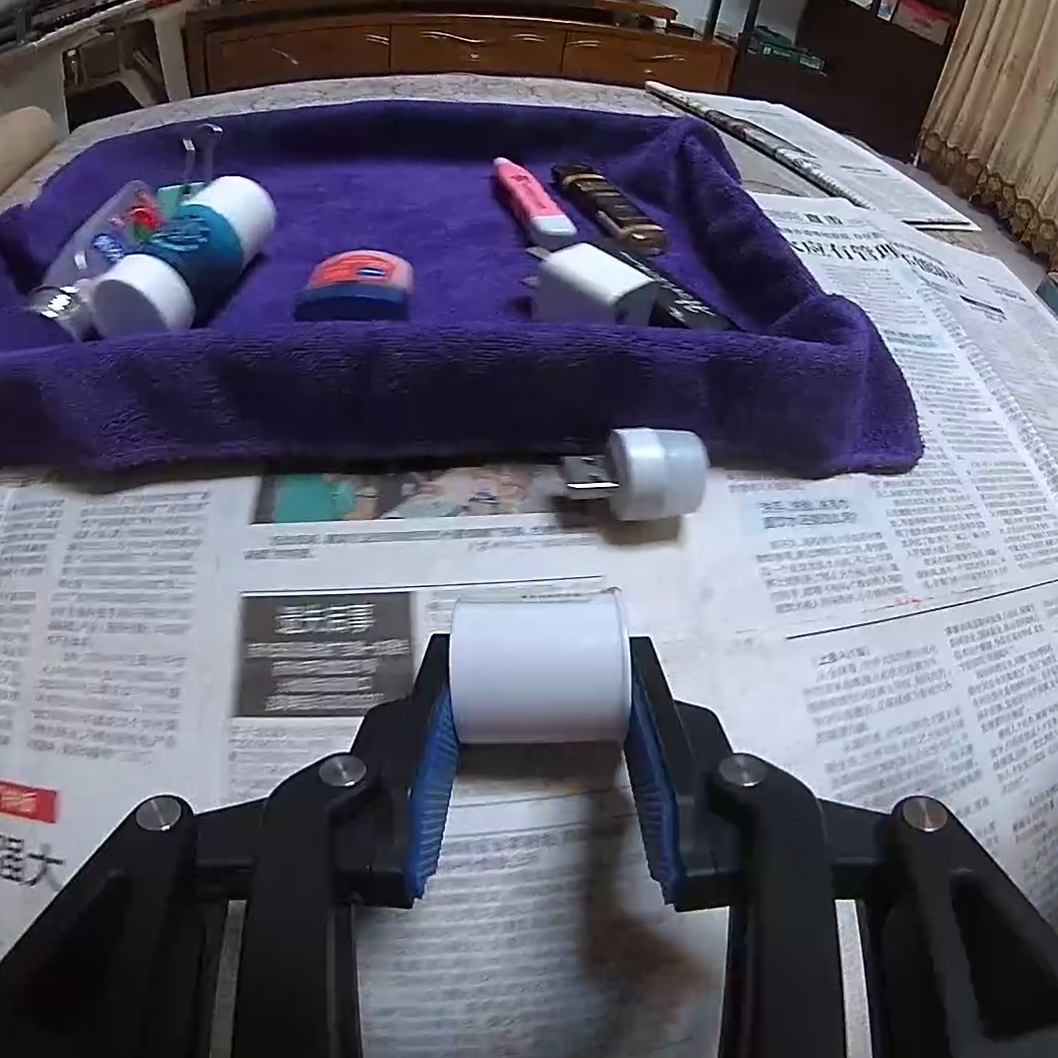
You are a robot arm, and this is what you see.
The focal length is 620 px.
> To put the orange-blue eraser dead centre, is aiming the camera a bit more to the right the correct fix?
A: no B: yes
A
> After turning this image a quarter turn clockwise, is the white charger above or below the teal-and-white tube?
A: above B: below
B
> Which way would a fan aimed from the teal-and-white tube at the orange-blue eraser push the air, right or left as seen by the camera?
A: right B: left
A
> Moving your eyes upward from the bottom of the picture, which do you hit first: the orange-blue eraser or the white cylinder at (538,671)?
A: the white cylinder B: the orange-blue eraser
A
